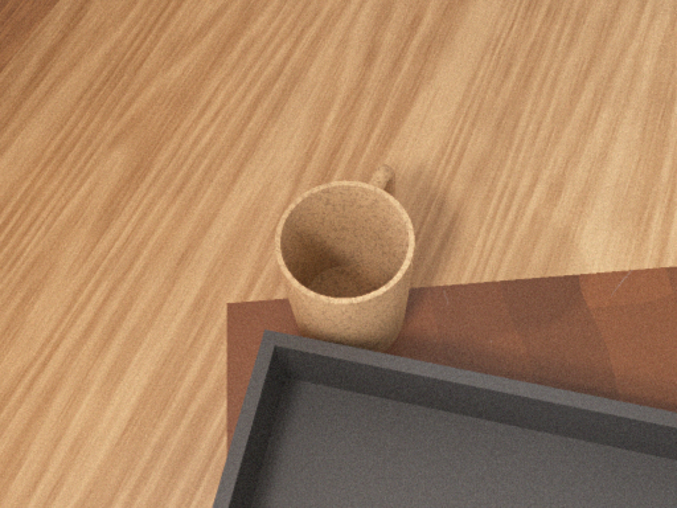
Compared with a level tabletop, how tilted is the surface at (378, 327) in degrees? 89°
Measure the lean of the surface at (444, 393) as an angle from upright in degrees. 0°
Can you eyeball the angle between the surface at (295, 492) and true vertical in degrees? 90°
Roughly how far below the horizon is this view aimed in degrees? 62°
